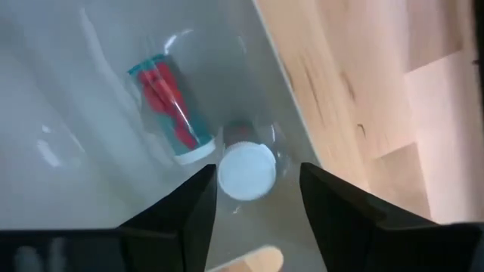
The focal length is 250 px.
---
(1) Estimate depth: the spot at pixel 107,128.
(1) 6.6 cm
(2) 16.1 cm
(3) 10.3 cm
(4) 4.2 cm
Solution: 2
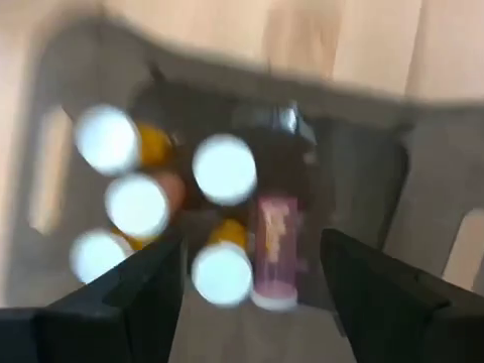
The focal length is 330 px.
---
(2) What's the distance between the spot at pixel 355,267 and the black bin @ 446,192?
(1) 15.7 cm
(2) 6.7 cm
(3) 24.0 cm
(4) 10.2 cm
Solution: 1
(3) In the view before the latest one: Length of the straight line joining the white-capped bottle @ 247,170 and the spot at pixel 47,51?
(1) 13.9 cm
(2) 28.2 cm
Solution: 1
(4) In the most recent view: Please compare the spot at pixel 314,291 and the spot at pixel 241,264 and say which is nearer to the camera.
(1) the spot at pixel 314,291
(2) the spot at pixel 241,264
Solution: 2
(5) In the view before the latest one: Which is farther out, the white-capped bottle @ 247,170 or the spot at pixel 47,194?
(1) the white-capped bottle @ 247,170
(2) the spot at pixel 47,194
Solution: 2
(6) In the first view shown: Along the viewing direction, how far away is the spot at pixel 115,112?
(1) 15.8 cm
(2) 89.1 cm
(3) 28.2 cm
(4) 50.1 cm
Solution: 1
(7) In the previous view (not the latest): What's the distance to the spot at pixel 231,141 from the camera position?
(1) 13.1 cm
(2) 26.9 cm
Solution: 1
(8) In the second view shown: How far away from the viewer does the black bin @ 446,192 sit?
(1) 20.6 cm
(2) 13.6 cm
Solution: 1
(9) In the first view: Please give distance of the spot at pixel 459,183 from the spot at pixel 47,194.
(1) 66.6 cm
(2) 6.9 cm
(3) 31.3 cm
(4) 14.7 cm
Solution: 3
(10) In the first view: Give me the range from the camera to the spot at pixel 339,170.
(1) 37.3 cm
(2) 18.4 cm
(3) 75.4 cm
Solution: 2
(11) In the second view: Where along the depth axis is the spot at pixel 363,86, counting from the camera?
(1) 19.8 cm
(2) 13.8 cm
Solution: 1
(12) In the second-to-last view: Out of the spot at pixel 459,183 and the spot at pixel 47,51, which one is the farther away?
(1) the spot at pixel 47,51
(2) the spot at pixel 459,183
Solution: 2
